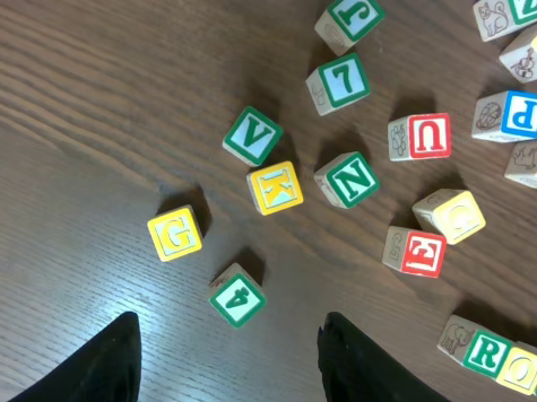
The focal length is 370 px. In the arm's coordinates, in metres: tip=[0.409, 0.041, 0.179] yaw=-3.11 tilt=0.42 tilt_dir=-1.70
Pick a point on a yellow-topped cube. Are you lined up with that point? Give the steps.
Yellow-topped cube: pixel (173, 227)
Spot straight below the gripper: (208, 238)
Error right in the image ≈ -0.025 m
Error up in the image ≈ 0.013 m
Image right, in the arm's axes = (cos(yaw), sin(yaw)) = (cos(-3.11), sin(-3.11)) = (-1.000, -0.032)
Image up, in the arm's axes = (-sin(yaw), cos(yaw)) = (0.032, -1.000)
Move = error right × image right + error up × image up = -0.025 × (-1.000, -0.032) + 0.013 × (0.032, -1.000) = (0.025, -0.012) m
Target = tip + move = (0.409, 0.041) + (0.025, -0.012) = (0.434, 0.029) m
Length of the move = √(0.025² + (-0.012)²) = 0.028 m
Lined up (within 0.02 m)? 0.028 ≥ 0.02, so no
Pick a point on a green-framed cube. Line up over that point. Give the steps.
Green-framed cube: pixel (253, 136)
Spot straight below the gripper: (208, 238)
Error right in the image ≈ 0.029 m
Error up in the image ≈ 0.074 m
Image right, in the arm's axes = (cos(yaw), sin(yaw)) = (cos(-3.11), sin(-3.11)) = (-1.000, -0.032)
Image up, in the arm's axes = (-sin(yaw), cos(yaw)) = (0.032, -1.000)
Move = error right × image right + error up × image up = 0.029 × (-1.000, -0.032) + 0.074 × (0.032, -1.000) = (-0.027, -0.075) m
Target = tip + move = (0.409, 0.041) + (-0.027, -0.075) = (0.382, -0.034) m
Length of the move = √((-0.027)² + (-0.075)²) = 0.080 m
Lined up before moving (within 0.02 m)? 0.080 ≥ 0.02, so no
